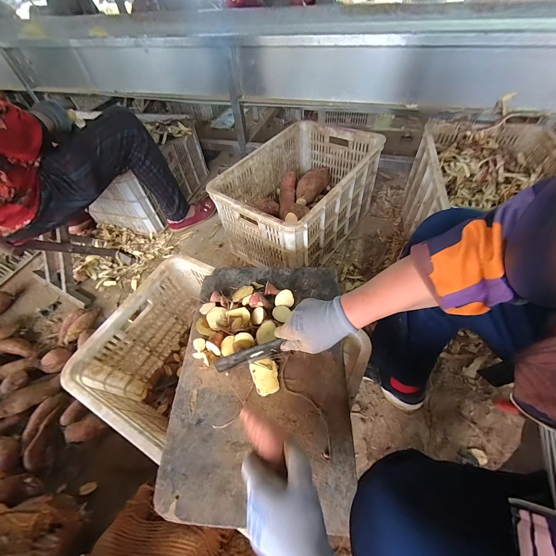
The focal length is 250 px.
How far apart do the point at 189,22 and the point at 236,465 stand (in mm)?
1909

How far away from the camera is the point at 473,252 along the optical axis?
29.0 cm

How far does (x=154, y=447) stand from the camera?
423 millimetres

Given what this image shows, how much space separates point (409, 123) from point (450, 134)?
0.74 m

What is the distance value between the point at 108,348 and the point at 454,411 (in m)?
0.87

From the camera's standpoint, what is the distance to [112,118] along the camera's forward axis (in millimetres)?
696

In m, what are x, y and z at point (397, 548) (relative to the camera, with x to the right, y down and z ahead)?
(0.105, 0.237, 0.223)

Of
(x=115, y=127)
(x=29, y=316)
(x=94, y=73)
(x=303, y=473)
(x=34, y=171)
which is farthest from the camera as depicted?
(x=94, y=73)

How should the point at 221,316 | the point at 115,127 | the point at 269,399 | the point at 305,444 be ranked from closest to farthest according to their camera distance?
the point at 305,444 → the point at 269,399 → the point at 221,316 → the point at 115,127

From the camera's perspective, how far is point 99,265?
39.72 inches

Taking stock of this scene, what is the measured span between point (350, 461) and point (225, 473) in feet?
0.61

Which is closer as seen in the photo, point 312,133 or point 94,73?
point 312,133

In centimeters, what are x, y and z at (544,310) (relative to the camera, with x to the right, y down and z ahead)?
(33.0, 4.0, 31.5)

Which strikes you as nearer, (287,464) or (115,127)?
(287,464)

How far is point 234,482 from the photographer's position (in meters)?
0.38

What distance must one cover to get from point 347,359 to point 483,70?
949 millimetres

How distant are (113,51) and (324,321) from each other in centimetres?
146.7

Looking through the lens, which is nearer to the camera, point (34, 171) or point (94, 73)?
point (34, 171)

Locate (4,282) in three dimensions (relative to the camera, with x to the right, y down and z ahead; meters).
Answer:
(-1.061, 0.017, 0.988)

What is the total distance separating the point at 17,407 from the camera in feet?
2.21

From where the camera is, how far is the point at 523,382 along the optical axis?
245mm

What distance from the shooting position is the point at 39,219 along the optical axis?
0.66 meters

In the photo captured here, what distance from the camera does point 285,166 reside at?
105.1cm
